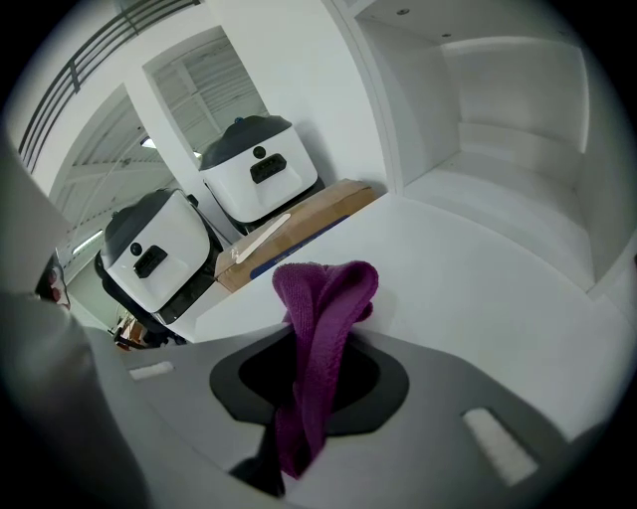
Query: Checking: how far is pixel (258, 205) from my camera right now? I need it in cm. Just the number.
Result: 62.6
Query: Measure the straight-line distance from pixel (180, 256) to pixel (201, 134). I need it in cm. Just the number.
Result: 450.2
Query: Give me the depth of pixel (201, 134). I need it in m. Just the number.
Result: 2.762
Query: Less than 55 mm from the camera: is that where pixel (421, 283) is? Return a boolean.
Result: False
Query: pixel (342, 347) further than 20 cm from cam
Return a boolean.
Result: False
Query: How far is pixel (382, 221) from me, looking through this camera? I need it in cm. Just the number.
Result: 17.7
